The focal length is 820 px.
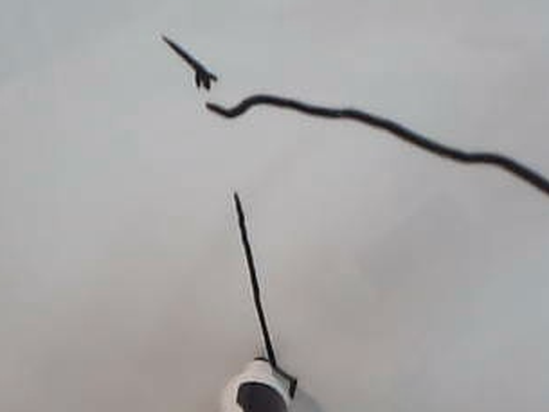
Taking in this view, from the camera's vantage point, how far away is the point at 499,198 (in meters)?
0.139

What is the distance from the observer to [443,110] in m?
0.137

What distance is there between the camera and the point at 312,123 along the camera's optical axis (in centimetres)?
15.4

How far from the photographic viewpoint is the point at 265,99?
0.157 metres

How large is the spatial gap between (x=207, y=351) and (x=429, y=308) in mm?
72

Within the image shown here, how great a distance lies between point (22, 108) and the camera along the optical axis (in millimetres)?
204

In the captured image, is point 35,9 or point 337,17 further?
point 35,9

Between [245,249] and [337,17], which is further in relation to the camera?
[245,249]

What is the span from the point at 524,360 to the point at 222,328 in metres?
0.078

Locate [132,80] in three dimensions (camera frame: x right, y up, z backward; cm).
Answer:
(-3.0, 2.7, -17.6)

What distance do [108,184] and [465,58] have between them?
10.1 centimetres

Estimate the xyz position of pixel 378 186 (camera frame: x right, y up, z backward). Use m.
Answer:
(0.020, 0.004, -0.153)

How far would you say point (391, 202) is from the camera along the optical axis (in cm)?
15.3

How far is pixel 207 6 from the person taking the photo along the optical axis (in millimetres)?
153

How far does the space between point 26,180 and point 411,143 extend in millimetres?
118

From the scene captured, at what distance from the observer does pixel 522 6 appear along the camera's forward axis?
4.73 inches

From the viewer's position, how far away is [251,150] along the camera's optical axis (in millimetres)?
166

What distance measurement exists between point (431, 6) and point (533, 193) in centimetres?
3.5

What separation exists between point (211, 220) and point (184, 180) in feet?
0.035

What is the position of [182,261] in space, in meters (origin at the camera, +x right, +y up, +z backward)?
(-0.022, -0.014, -0.199)
